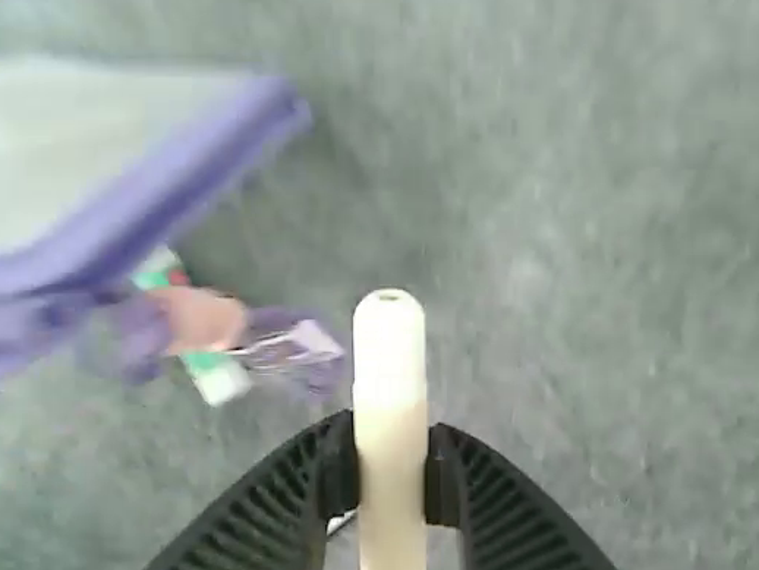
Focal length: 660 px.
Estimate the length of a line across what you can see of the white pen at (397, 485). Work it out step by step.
Actual span ≈ 1.3 cm
Opposite edges: (360, 486), (424, 485)
Apparent span = √((424 − 360)² + (486 − 485)²) = 64 px
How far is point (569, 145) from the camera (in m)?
0.283
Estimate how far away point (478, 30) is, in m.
0.283
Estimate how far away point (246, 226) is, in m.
0.285
